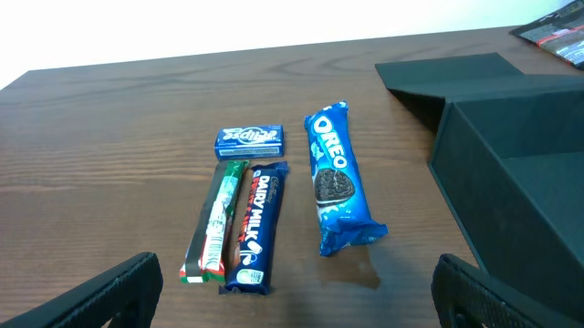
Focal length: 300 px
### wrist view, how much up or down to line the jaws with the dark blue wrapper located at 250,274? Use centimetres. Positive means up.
-10.2

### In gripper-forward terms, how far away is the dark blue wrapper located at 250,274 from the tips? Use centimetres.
9.5

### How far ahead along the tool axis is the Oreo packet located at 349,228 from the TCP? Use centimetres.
11.4

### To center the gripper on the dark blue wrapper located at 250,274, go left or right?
left

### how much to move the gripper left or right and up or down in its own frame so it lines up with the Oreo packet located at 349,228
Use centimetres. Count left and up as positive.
-4.3, -7.3

